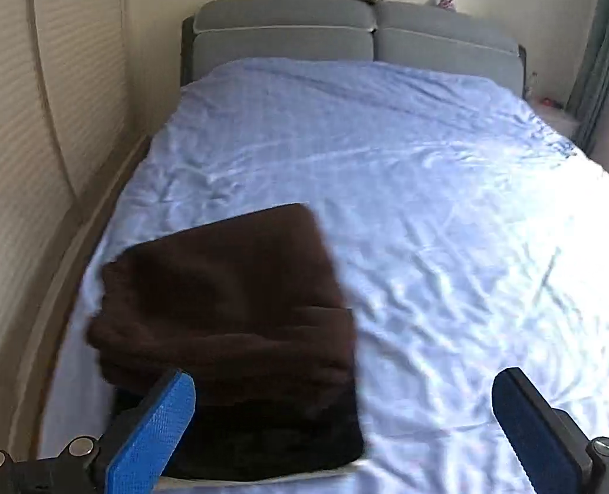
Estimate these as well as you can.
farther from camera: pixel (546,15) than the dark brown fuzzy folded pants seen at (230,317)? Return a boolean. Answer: true
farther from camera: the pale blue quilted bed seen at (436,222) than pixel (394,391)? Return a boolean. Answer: true
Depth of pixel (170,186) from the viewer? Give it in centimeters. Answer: Roughly 90.2 cm.
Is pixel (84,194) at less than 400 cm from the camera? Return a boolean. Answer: true
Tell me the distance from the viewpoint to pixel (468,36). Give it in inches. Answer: Depth: 62.8 in.
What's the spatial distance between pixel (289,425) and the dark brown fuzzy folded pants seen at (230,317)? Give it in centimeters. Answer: Roughly 14.0 cm in a straight line.
